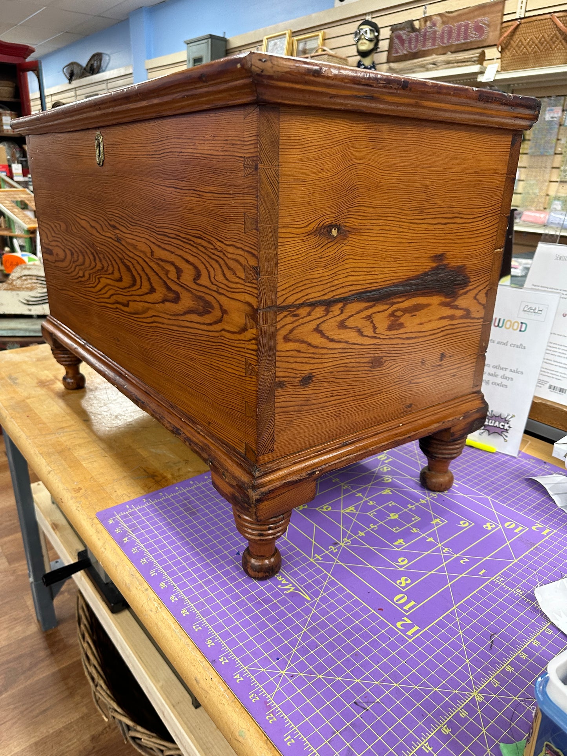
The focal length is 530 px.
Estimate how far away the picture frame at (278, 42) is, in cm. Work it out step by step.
Edges: (263, 41), (289, 41)
Physical size across the line of sight ≈ 18.2 cm
Size in the image = 289 - 263 = 26 px
Distance from the camera = focal length × physical size / size in the image = 530 × 18.2 / 26 = 371.0 cm
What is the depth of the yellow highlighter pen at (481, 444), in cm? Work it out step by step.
Edges: (465, 440), (495, 451)
Physical size across the line of sight ≈ 6.1 cm
Size in the image = √((495 - 465)² + (451 - 440)²) = 32 px
Distance from the camera = focal length × physical size / size in the image = 530 × 6.1 / 32 = 101.0 cm
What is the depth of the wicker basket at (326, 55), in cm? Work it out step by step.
Edges: (306, 55), (348, 62)
Physical size across the line of sight ≈ 25.3 cm
Size in the image = √((348 - 306)² + (62 - 55)²) = 43 px
Distance from the camera = focal length × physical size / size in the image = 530 × 25.3 / 43 = 311.8 cm
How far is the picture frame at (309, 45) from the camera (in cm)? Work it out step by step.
Edges: (291, 49), (322, 42)
Physical size across the line of sight ≈ 20.1 cm
Size in the image = √((322 - 291)² + (49 - 42)²) = 32 px
Distance from the camera = focal length × physical size / size in the image = 530 × 20.1 / 32 = 332.9 cm
